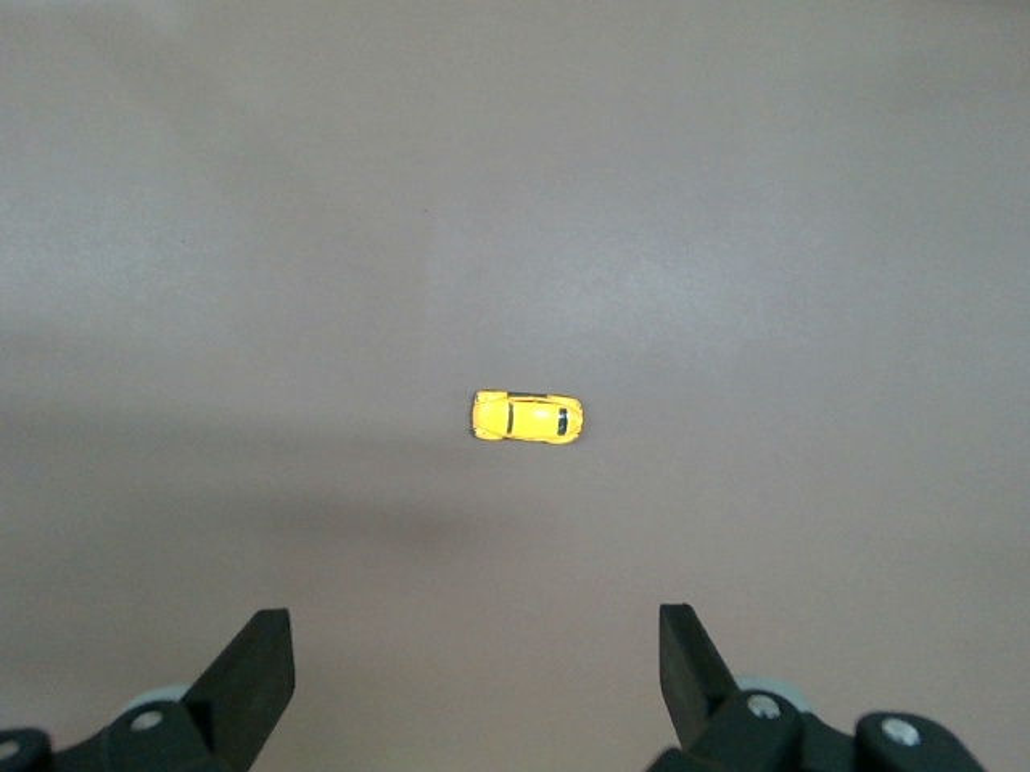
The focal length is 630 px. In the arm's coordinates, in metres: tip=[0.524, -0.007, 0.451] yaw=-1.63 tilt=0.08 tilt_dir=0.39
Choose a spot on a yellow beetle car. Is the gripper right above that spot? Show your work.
Yellow beetle car: pixel (502, 414)
Spot straight below the gripper: (517, 431)
Gap right in the image ~ -0.013 m
Gap up in the image ~ 0.016 m
Image right, in the arm's axes = (cos(yaw), sin(yaw)) = (cos(-1.63), sin(-1.63)) = (-0.059, -0.998)
Image up, in the arm's axes = (-sin(yaw), cos(yaw)) = (0.998, -0.059)
Move = gap right * image right + gap up * image up = -0.013 * (-0.059, -0.998) + 0.016 * (0.998, -0.059) = (0.017, 0.012) m
Goal = tip + move = (0.524, -0.007) + (0.017, 0.012) = (0.541, 0.005) m
Distance to move = sqrt(0.017**2 + 0.012**2) = 0.021 m
Lined up (within 0.02 m)? 0.021 >= 0.02, so no
